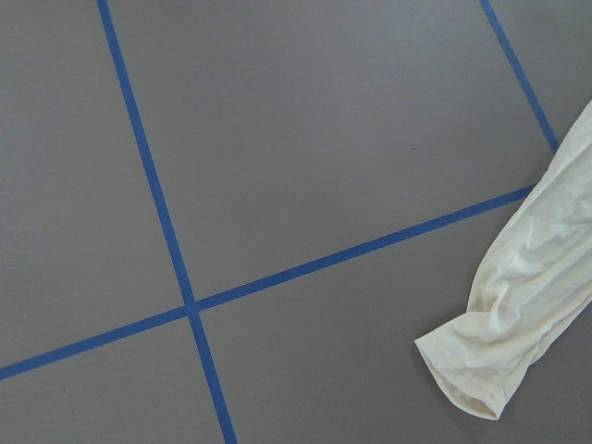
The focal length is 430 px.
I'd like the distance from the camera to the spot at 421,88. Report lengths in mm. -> 452
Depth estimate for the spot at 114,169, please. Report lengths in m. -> 0.420
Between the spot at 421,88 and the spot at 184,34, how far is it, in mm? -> 255
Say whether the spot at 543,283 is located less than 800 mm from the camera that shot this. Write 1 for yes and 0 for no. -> 1
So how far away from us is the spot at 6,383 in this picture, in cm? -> 37.7
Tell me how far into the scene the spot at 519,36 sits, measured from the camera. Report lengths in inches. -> 18.5
